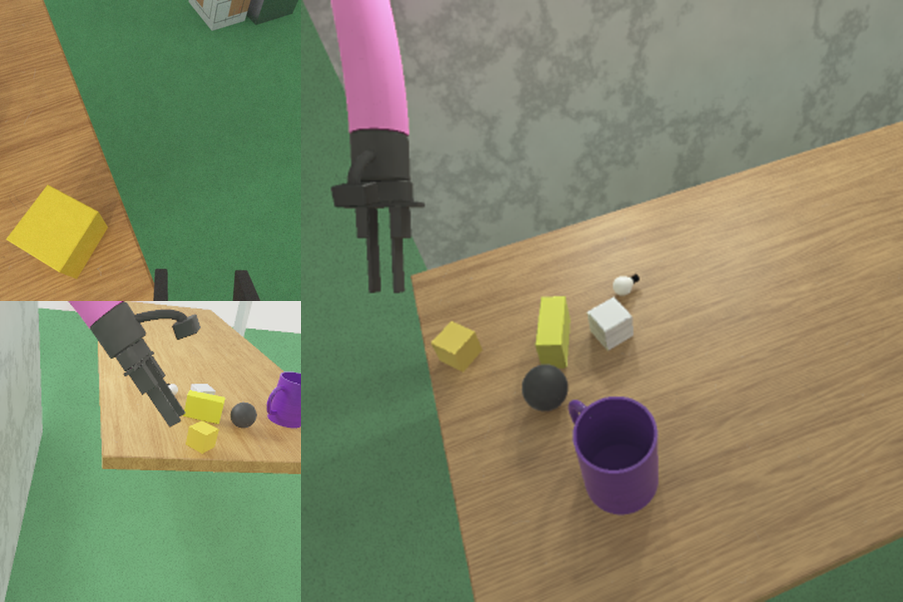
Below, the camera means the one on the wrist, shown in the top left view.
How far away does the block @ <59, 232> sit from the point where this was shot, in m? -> 0.181 metres
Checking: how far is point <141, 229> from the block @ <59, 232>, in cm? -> 85.7 centimetres
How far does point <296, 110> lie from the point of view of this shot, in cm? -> 124.2 centimetres
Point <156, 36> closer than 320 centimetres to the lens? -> yes
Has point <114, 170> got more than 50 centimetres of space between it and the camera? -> yes
